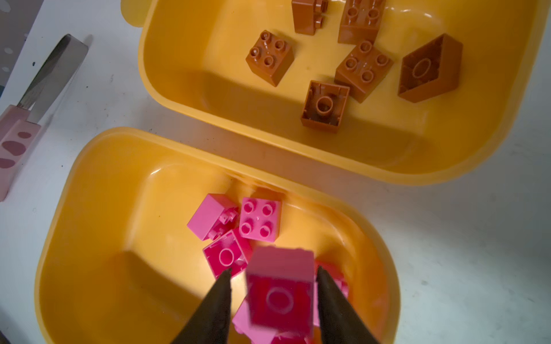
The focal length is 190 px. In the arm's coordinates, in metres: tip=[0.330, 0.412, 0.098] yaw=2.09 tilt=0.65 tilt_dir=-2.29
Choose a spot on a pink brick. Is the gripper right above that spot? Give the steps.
Pink brick: at (280, 291)
Going straight down, the gripper lands at: (275, 280)
Offset right in the image ≈ 0.004 m
Offset up in the image ≈ -0.001 m
Image right, in the arm's axes = (cos(yaw), sin(yaw)) = (cos(2.09), sin(2.09)) = (-0.496, 0.868)
Image up, in the arm's axes = (-sin(yaw), cos(yaw)) = (-0.868, -0.496)
Move = offset right × image right + offset up × image up = 0.004 × (-0.496, 0.868) + (-0.001) × (-0.868, -0.496) = (-0.001, 0.004) m
Goal = tip + move = (0.330, 0.412) + (-0.001, 0.004) = (0.329, 0.416) m
Distance to move = √((-0.001)² + 0.004²) = 0.004 m
Lined up (within 0.02 m)? 0.004 < 0.02, so yes
